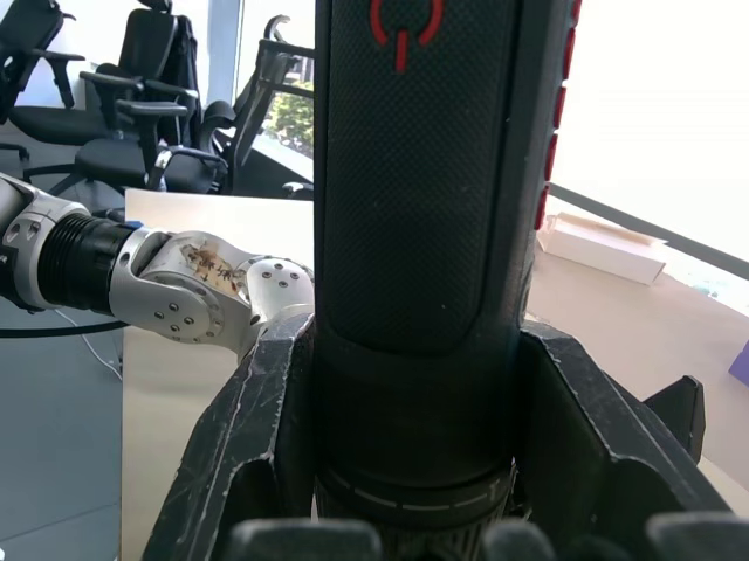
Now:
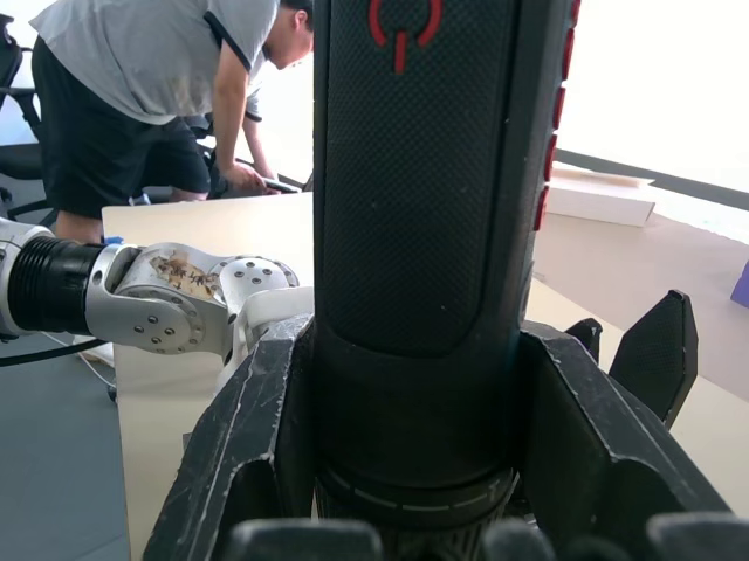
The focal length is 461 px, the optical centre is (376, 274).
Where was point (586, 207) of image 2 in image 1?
[598, 258]
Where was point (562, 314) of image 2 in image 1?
hidden
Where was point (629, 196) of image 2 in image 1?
[640, 253]
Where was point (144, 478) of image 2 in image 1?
[145, 473]
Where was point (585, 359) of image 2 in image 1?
on the gripper
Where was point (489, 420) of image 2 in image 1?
on the gripper
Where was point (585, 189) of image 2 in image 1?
[599, 241]
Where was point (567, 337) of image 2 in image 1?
on the gripper
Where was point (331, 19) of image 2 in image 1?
on the gripper
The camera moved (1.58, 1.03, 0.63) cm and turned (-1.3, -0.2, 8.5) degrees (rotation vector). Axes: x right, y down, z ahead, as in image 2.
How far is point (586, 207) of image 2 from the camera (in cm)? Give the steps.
Same point in image 1: (598, 258)
Lens distortion: small
Without the rotation = (598, 258) rotated by (1.3, 0.2, -8.5) degrees = (595, 215)
Shift in x = 595 - 586 = 9 px, too small to triangulate
Depth by eye ≈ 67.8 cm
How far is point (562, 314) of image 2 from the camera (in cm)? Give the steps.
Same point in image 1: hidden, so can't triangulate
Depth by eye ≈ 42.0 cm
